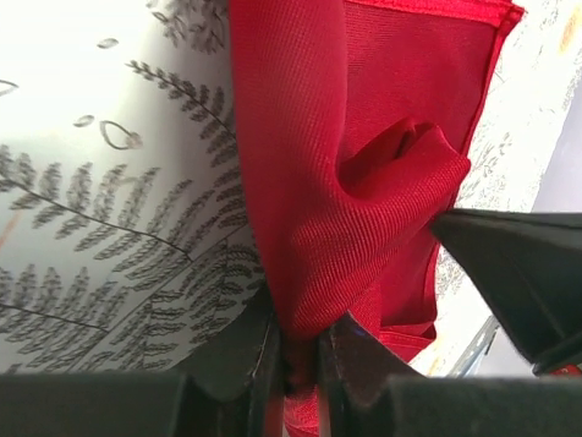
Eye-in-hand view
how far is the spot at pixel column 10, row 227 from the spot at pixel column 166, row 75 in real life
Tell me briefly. It's about 3.8 cm.
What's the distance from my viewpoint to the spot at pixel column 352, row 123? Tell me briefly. I'd say 15.2 cm.
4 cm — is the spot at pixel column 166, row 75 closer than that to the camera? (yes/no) No
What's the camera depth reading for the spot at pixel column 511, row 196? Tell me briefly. It's 39.1 cm away.
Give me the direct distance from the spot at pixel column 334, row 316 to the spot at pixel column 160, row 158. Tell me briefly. Estimated: 5.0 cm.
